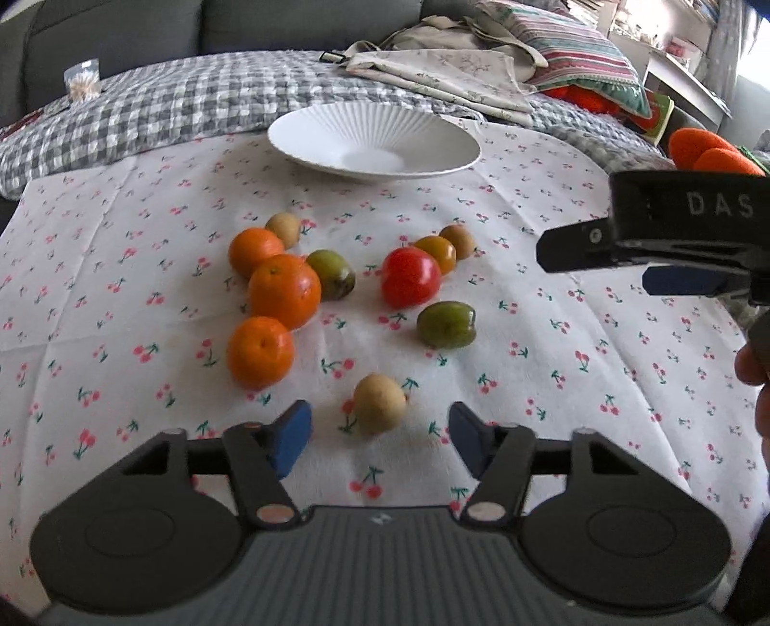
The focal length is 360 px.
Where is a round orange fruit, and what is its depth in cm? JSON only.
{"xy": [284, 288], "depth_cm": 18.5}
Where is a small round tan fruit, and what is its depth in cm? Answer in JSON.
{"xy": [378, 396], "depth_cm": 16.3}
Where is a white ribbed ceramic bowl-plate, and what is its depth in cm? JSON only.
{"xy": [354, 140], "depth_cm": 37.4}
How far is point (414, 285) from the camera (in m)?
0.213
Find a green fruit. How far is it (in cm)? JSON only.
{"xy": [445, 324], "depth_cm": 19.8}
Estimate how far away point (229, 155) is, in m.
0.344
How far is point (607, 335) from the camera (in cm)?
23.1
